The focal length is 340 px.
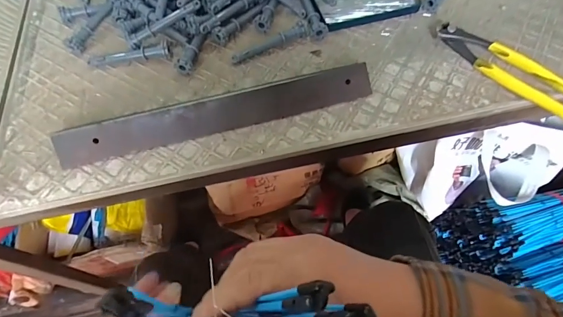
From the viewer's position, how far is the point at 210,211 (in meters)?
1.065

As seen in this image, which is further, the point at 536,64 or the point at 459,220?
the point at 459,220

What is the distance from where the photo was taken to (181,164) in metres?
0.335

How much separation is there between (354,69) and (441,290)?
226 millimetres

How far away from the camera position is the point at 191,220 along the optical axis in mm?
1057

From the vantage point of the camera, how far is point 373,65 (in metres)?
0.386

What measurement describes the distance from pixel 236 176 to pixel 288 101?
10.4cm

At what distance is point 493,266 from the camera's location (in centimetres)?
67.3

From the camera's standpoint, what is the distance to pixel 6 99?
37.9 cm

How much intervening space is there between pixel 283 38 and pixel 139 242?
680 millimetres

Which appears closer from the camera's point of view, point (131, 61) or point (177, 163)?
point (177, 163)

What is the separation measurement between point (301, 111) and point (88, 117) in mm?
223

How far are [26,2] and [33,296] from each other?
79.5 centimetres

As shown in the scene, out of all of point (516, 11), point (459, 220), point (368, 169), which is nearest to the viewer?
point (516, 11)

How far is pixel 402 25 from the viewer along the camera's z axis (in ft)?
1.346

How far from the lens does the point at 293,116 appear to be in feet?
1.171

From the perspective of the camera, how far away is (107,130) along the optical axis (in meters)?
0.331

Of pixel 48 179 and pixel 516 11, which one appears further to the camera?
pixel 516 11

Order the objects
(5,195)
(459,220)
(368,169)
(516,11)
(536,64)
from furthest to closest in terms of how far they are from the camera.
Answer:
(368,169), (459,220), (516,11), (536,64), (5,195)

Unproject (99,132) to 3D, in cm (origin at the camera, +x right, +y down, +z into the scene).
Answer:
(-17.3, -2.6, 33.0)

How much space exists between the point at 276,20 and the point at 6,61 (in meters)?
0.322

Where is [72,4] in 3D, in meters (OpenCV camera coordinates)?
(-0.281, -0.209, 0.462)

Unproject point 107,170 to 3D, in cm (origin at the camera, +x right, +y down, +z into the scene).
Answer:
(-16.8, 1.1, 33.5)
